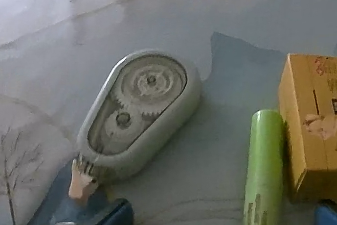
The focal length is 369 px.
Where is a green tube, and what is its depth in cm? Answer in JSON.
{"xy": [262, 192], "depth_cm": 15.8}
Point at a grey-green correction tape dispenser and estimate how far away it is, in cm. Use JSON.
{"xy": [142, 116], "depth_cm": 17.9}
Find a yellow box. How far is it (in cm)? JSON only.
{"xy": [322, 129], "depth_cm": 16.0}
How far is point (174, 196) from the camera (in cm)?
17.1
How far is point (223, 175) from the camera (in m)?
0.180
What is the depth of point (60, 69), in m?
0.214
